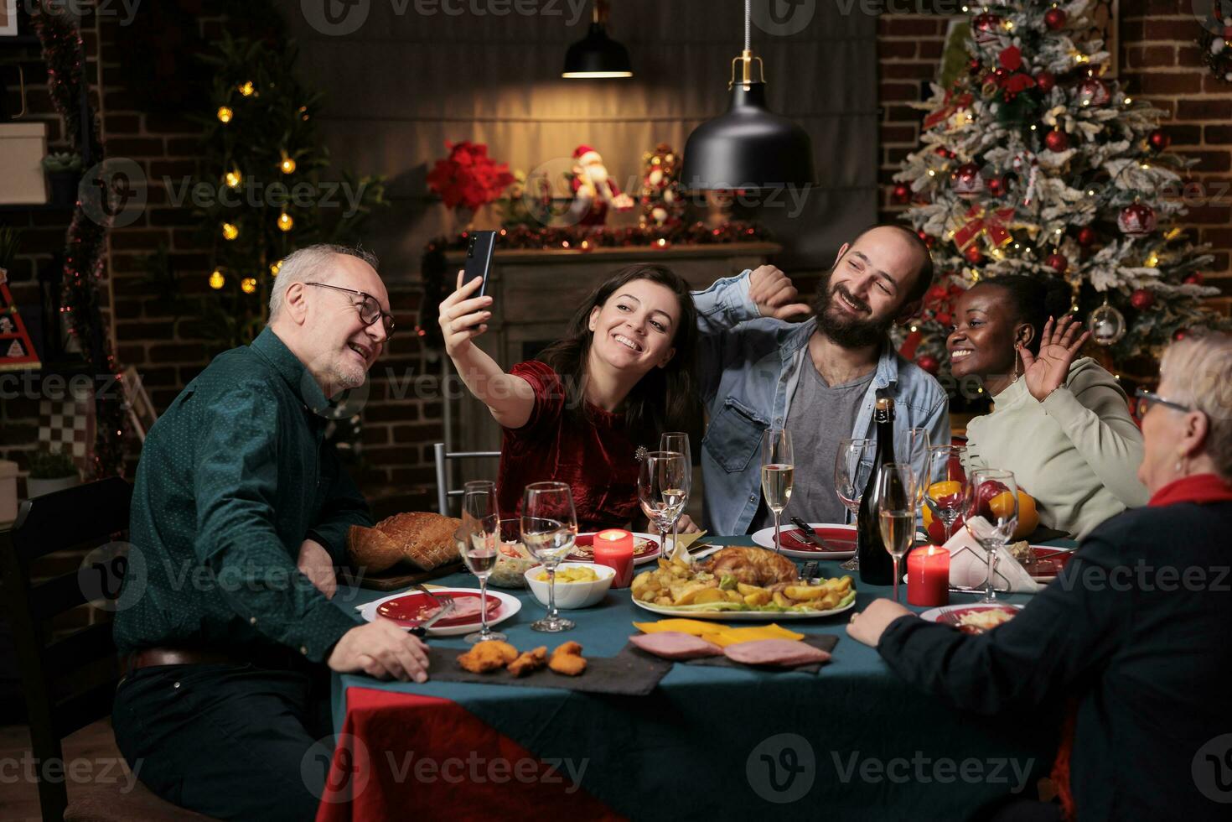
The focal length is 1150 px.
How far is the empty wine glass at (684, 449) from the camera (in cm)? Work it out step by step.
Edges: (671, 431), (687, 531)
Physical span ≈ 18.7 cm
Span in pixels = √((687 - 671)² + (531 - 431)²) = 101 px
Depth = focal length · physical span / span in pixels = 1150 · 18.7 / 101 = 212.9 cm
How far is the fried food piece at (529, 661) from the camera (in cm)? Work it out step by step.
Edges: (507, 670), (547, 653)
Physical span ≈ 5.9 cm
Span in pixels = √((547 - 507)² + (670 - 653)²) = 43 px
Depth = focal length · physical span / span in pixels = 1150 · 5.9 / 43 = 157.8 cm
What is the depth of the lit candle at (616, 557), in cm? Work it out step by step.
Edges: (617, 528), (617, 587)
Physical span ≈ 10.2 cm
Span in pixels = 587 - 528 = 59 px
Depth = focal length · physical span / span in pixels = 1150 · 10.2 / 59 = 198.8 cm
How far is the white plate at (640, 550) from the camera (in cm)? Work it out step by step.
Edges: (572, 548), (659, 548)
Physical span ≈ 15.8 cm
Span in pixels = 659 - 572 = 87 px
Depth = focal length · physical span / span in pixels = 1150 · 15.8 / 87 = 208.9 cm
